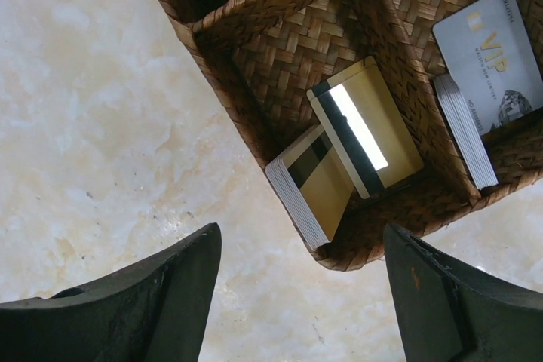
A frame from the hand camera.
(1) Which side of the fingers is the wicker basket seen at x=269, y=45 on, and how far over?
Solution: Left: 0.025 meters
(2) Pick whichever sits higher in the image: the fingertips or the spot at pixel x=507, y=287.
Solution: The fingertips
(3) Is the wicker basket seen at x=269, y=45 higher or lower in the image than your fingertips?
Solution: Higher
